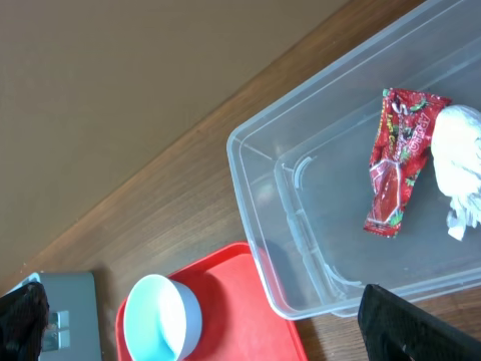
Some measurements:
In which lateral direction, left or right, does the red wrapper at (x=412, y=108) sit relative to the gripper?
right
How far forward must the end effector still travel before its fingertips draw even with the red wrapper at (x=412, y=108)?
~225 mm
